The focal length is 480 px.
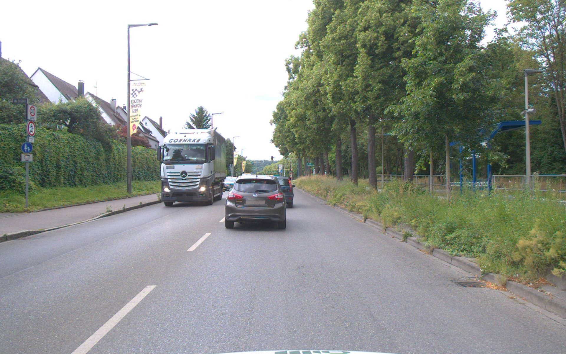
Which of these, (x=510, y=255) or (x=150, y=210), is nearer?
(x=510, y=255)

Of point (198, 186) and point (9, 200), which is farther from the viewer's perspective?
point (198, 186)

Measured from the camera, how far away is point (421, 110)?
1335cm

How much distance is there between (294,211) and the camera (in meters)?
20.7

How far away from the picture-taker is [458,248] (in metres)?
9.13

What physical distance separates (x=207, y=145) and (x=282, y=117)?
88.6 feet

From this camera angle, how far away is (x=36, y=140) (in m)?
22.5

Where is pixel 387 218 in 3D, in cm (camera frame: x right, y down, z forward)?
(295, 123, 1405)

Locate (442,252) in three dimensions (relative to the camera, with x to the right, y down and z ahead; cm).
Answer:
(306, 146, 938)

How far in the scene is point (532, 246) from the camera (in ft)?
22.2

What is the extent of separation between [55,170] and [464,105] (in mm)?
20427

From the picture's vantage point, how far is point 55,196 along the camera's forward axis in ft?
71.6

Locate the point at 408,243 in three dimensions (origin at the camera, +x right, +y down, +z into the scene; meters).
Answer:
(2.87, 1.57, 11.27)

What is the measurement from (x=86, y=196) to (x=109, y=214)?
6490mm

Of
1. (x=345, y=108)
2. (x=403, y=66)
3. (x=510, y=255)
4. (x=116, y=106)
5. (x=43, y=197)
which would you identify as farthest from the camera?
(x=116, y=106)

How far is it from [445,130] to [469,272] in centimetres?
651

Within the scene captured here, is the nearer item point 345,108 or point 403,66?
point 403,66

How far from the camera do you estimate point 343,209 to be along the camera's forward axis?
2238 centimetres

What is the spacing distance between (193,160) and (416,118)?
1355cm

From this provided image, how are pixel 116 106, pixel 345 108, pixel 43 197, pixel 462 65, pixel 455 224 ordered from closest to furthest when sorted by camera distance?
pixel 455 224, pixel 462 65, pixel 43 197, pixel 345 108, pixel 116 106

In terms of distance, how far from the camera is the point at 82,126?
2966cm

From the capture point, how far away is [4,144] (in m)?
21.0

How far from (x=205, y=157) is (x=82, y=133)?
42.1 feet
